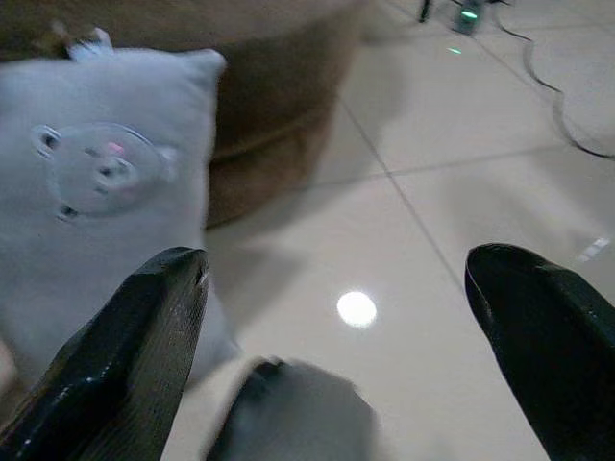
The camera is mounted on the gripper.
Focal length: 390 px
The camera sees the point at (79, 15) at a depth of 13 inches.
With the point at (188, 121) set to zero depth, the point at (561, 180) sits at 22 inches.
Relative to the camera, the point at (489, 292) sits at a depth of 4 inches.
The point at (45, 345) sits 15 inches from the camera.
